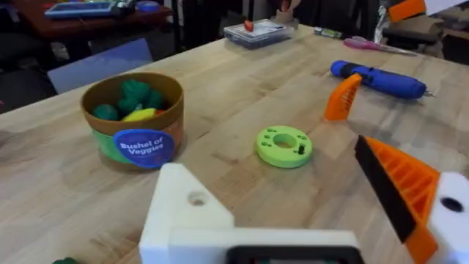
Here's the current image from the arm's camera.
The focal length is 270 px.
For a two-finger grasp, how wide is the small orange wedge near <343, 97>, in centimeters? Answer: Approximately 4 centimeters
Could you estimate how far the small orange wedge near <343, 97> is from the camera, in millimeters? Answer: Approximately 484 millimeters
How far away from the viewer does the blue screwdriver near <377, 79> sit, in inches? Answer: Approximately 24 inches
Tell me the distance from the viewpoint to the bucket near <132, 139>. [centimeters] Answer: Approximately 33 centimeters
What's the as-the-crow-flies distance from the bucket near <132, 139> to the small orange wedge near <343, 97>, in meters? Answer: Approximately 0.37 meters
